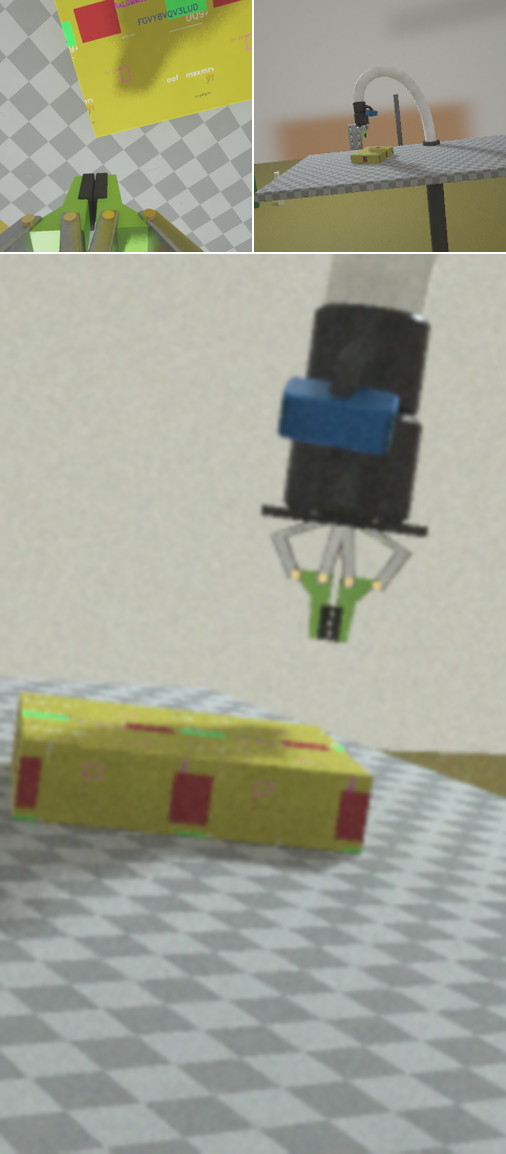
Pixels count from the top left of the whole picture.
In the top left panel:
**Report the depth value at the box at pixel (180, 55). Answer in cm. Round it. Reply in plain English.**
It's 14 cm away.

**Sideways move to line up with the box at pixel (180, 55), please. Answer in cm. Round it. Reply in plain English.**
Roughly 5 cm right for the box at pixel (180, 55).

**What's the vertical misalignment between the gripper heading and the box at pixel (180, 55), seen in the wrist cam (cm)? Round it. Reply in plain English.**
Moving 6 cm up aligns it.

